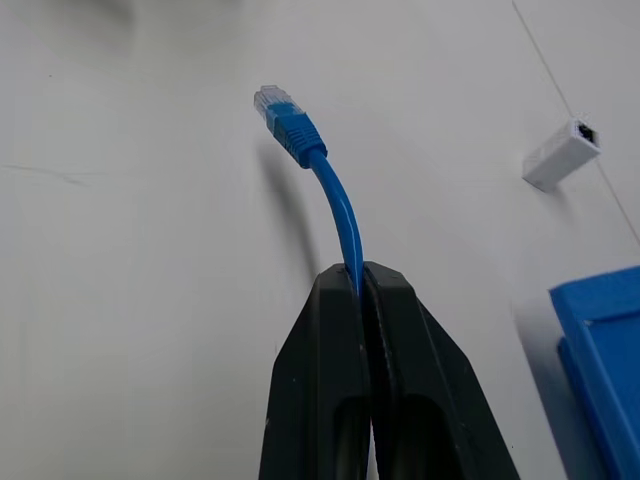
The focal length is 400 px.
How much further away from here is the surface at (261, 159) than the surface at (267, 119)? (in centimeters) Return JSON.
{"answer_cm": 3.7}
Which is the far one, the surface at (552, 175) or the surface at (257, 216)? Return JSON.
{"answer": "surface at (552, 175)"}
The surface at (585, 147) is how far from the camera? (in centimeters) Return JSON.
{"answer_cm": 20.6}
